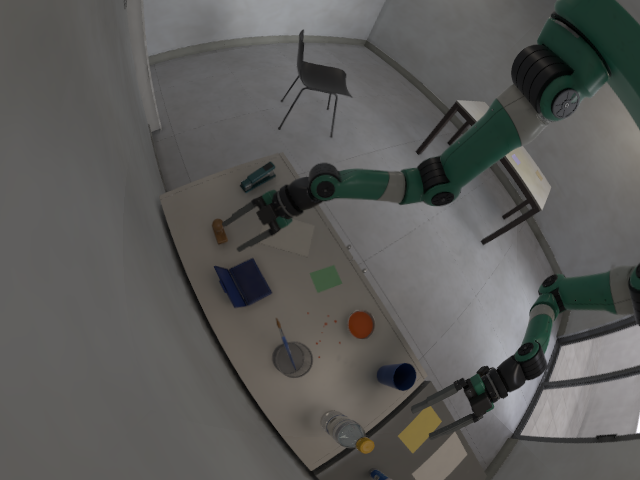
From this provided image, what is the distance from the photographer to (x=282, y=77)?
2.363 meters

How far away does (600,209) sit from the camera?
165.3cm

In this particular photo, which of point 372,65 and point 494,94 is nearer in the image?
point 494,94

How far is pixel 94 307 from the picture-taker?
0.096 metres

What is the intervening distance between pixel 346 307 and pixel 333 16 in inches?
159.27

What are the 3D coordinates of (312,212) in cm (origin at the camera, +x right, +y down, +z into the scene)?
(-2.3, -8.6, 77.8)

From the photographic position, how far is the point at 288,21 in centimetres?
248.8

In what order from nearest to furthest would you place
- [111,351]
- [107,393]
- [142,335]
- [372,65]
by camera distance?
[107,393]
[111,351]
[142,335]
[372,65]

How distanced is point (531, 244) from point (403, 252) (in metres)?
2.300

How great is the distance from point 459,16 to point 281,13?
7.840 ft

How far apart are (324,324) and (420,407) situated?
0.333 m

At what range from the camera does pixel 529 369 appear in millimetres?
304

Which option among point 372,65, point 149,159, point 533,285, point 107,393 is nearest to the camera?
point 107,393

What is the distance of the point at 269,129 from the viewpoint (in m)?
1.960

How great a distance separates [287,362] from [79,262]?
565 mm

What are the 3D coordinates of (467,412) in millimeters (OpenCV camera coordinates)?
(1155, 1351, 1399)

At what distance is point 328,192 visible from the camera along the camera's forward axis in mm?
463

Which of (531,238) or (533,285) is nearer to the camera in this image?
(533,285)

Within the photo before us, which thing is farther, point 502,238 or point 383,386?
point 502,238

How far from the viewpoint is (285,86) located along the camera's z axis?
2295mm

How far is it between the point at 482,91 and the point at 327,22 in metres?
2.434

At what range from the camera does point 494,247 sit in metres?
2.197

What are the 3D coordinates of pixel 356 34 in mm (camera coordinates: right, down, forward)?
(613, -3451, 3197)
